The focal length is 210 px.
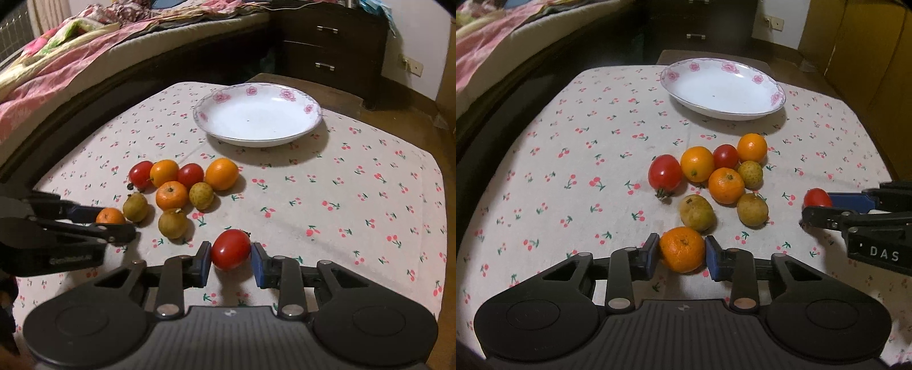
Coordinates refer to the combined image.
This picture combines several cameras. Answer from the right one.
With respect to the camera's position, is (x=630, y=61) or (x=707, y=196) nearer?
(x=707, y=196)

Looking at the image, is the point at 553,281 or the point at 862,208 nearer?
the point at 553,281

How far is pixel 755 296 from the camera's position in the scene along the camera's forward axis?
6.3cm

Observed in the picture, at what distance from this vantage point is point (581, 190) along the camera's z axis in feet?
0.639

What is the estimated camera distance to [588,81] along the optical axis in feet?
1.080

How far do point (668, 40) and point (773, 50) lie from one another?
0.783 metres

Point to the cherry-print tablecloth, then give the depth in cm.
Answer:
(571, 159), 21.6 cm

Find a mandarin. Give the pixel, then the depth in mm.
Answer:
[682,249], 136 mm

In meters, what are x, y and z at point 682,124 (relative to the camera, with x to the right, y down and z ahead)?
(-0.001, -0.085, 0.260)

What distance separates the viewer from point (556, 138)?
233 millimetres

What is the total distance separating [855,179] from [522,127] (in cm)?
50.1

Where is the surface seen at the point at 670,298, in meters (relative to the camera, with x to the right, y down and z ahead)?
(-0.010, 0.081, 0.146)

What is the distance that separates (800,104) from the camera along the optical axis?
1.047 feet

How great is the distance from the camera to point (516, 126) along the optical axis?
24.3cm

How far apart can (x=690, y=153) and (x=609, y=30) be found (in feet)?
2.126

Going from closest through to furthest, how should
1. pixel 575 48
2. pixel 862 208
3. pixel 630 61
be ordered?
pixel 862 208 → pixel 575 48 → pixel 630 61

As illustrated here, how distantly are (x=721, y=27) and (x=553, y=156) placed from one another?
101.8cm

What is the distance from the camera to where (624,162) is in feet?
0.716

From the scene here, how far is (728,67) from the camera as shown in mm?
329
